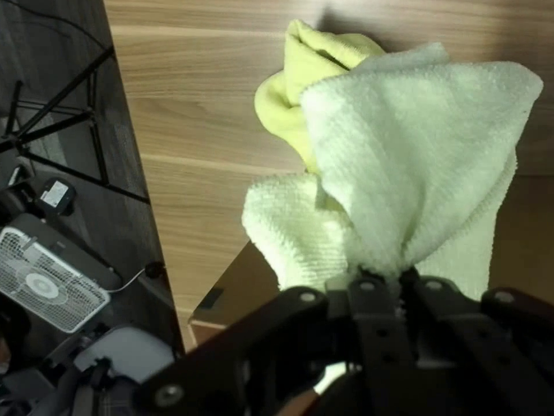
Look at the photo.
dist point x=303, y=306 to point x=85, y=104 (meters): 1.63
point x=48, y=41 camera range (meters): 1.51
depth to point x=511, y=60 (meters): 0.38
